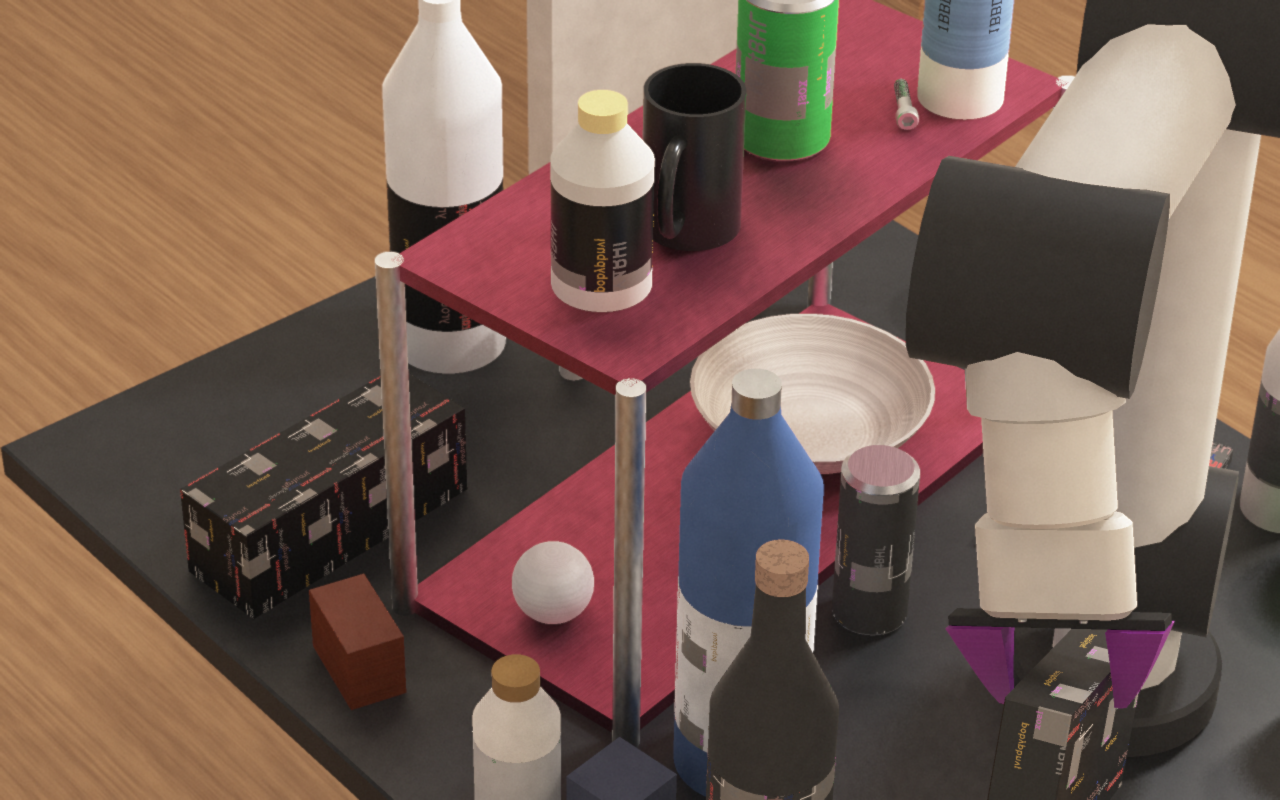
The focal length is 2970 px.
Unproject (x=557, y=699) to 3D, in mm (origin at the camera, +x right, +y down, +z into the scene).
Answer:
(-56, 203, 2012)

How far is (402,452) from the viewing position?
199.0 cm

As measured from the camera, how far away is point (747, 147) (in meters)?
2.00

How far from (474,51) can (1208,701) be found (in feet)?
2.31

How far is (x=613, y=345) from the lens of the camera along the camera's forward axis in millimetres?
1834

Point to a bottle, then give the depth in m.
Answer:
(516,736), 1.845 m

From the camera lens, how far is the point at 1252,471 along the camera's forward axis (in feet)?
7.06

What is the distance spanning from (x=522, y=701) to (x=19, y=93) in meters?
2.27

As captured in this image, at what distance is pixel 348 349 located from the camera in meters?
2.33

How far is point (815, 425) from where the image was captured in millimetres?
2229

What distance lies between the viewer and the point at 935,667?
6.701 feet

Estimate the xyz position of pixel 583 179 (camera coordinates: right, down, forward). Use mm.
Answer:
(-34, -134, 1807)

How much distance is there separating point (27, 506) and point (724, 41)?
1092 millimetres

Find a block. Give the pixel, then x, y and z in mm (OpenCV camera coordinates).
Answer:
[358, 641], at (-188, 161, 1978)

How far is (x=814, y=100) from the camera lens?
1974 millimetres

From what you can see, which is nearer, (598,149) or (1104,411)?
(1104,411)

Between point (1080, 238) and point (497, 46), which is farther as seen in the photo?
point (497, 46)

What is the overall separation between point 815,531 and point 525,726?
0.22 meters

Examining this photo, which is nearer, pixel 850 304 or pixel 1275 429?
pixel 1275 429
